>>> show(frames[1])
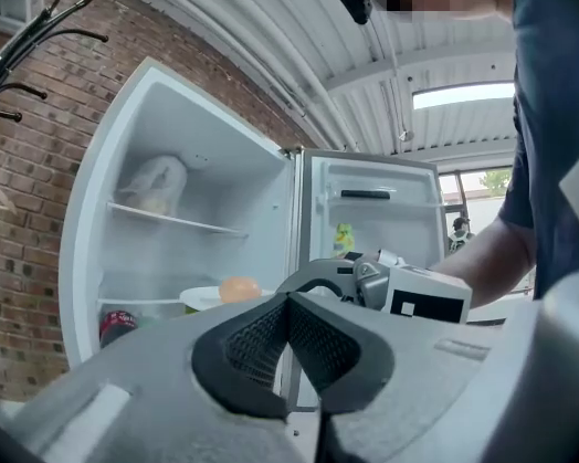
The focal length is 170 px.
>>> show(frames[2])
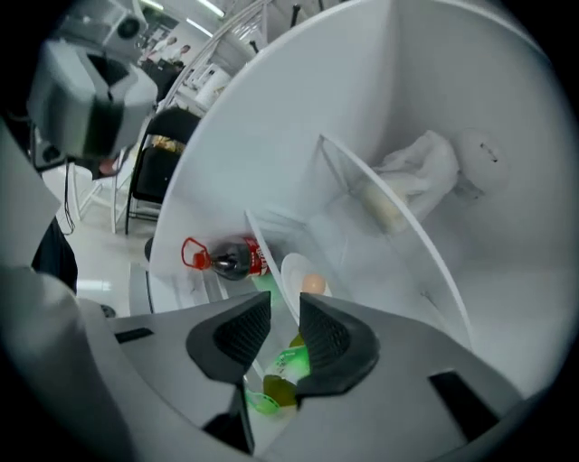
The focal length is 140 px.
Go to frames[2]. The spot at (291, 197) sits 32 cm from the camera.
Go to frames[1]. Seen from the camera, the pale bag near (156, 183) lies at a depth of 40 cm.
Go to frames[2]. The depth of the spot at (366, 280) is 39 cm.
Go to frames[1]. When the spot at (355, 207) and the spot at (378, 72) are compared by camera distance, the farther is the spot at (378, 72).
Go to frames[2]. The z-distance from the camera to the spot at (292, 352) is 24 cm.
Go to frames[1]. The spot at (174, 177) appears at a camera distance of 42 cm.
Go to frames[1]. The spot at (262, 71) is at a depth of 100 cm.
